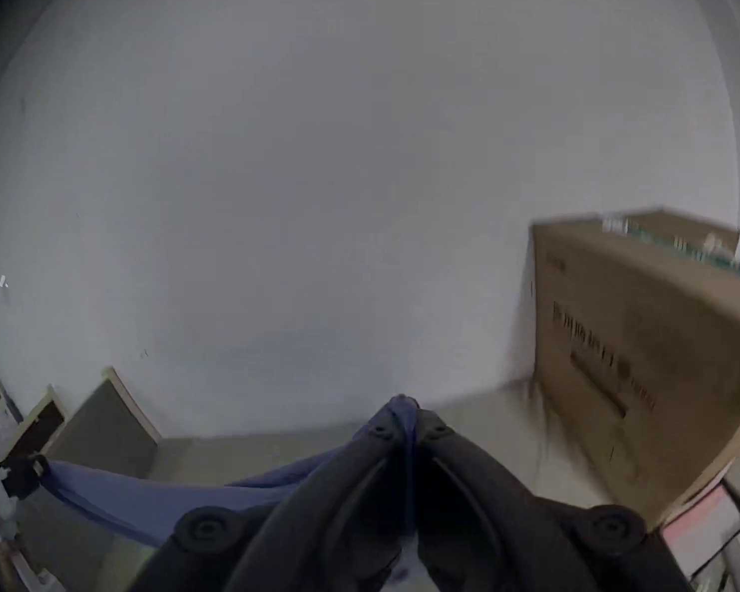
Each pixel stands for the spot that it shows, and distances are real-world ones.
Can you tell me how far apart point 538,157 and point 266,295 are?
29.47 inches

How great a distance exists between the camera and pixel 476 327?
71.8 cm

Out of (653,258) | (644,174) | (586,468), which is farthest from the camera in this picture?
(644,174)

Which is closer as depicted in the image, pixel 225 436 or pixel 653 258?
pixel 653 258

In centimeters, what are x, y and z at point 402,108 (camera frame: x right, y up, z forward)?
(5.9, 40.2, 51.9)

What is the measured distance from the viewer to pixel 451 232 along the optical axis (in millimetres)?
623

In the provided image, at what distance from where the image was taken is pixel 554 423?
0.588 metres

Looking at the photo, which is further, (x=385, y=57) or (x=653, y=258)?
(x=385, y=57)

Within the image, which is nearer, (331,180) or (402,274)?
(331,180)

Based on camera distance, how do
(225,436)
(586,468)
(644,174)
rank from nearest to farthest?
1. (586,468)
2. (644,174)
3. (225,436)

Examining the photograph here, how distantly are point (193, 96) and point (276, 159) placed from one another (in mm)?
303

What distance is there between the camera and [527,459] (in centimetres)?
52.8

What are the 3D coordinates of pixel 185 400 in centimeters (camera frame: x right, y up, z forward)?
(-67.1, -36.4, 84.3)

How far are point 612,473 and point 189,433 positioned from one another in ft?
4.432

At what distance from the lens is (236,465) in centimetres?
74.8

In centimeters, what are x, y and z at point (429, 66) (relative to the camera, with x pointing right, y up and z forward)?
(11.2, 50.2, 47.6)

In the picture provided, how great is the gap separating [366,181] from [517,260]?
1.371 ft

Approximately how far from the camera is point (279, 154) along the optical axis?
1.847ft

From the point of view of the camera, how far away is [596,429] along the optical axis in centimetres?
43.5

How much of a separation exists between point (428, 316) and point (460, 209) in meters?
0.276

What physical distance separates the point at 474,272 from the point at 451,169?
25.2 centimetres

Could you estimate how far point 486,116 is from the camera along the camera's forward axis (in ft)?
1.690

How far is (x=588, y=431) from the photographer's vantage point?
468 mm
